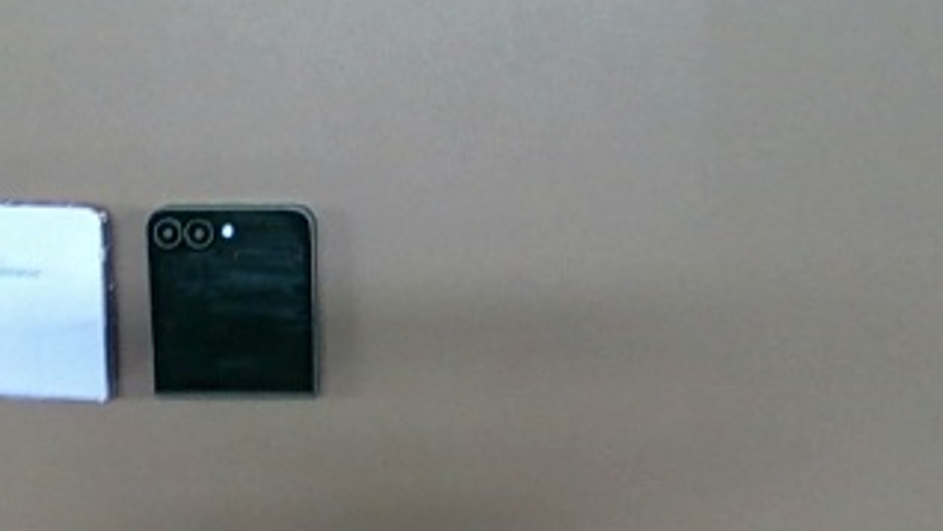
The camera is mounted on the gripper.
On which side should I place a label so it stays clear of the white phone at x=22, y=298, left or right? right
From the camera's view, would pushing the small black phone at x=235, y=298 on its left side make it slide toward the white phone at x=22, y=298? no
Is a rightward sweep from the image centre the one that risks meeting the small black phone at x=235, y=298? no
